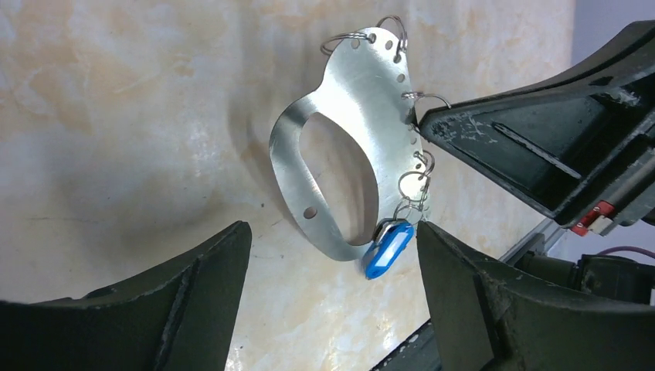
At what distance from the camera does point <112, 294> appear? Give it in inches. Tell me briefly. The depth of point <112, 294> is 2.7 inches.
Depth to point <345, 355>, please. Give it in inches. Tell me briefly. The depth at point <345, 355> is 9.2 inches.
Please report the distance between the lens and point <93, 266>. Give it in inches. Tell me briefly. The range from the camera to point <93, 266> is 4.9 inches.
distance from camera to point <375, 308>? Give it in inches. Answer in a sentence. In this image, the depth of point <375, 308> is roughly 10.0 inches.
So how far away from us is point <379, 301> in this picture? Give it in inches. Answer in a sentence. Seen from the camera, point <379, 301> lies at a depth of 10.1 inches.
